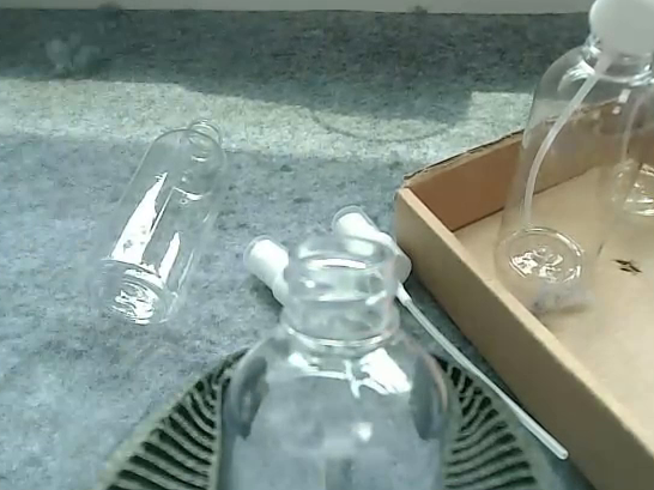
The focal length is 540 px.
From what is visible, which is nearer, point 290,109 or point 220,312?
point 220,312

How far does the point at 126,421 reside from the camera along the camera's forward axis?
20.3cm

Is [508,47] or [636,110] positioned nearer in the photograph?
[636,110]

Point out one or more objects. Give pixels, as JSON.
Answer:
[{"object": "held bottle", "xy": [333, 440]}]

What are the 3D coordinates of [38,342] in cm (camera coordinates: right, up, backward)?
(-12.1, -4.1, -23.0)

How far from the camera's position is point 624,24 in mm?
148

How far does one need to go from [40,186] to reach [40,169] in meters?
0.016

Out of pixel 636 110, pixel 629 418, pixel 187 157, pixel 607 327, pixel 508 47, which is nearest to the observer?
pixel 629 418

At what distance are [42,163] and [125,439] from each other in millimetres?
186

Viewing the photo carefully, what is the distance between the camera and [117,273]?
0.245m

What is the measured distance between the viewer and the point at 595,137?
17.6cm

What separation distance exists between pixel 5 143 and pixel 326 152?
193mm

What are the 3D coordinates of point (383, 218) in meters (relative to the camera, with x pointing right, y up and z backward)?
(0.028, 0.013, -0.264)

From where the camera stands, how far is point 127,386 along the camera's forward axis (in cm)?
21.3

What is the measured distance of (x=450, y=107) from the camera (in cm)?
32.2

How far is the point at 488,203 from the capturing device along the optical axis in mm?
251

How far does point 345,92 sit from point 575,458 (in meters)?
0.245

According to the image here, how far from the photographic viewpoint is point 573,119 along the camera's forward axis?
0.177m
